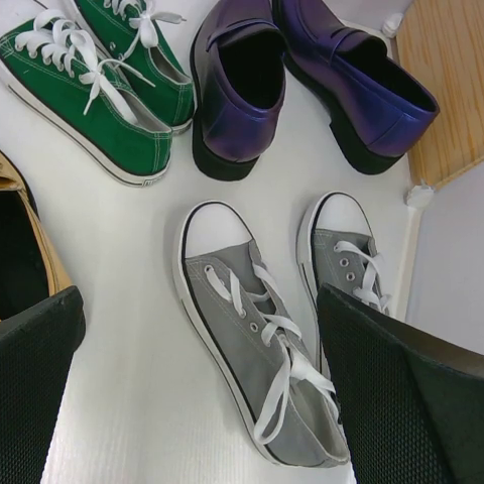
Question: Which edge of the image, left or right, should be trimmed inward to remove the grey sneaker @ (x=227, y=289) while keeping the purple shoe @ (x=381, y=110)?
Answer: left

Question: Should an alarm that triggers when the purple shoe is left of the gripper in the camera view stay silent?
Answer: yes

